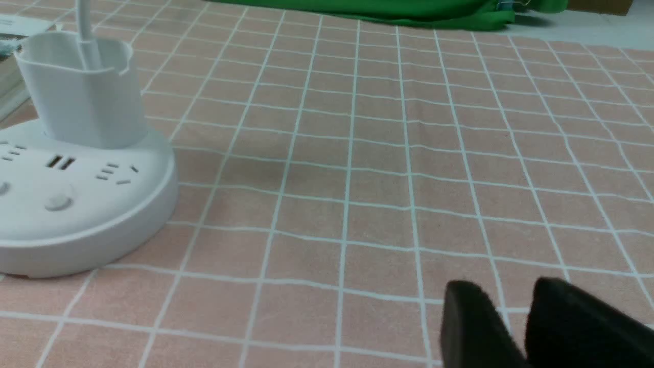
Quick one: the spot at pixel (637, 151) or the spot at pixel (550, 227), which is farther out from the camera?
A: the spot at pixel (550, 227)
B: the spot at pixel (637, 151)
B
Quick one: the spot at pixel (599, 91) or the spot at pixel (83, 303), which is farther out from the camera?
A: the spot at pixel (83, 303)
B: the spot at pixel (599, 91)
B
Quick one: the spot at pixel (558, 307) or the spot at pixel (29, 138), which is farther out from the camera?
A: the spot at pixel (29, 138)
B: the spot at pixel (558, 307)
A
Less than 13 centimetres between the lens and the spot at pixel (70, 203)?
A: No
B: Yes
A
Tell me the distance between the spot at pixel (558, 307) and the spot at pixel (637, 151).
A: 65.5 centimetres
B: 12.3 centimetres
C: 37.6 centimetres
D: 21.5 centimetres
C
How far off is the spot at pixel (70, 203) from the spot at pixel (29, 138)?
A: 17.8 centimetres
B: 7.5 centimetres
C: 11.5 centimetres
B
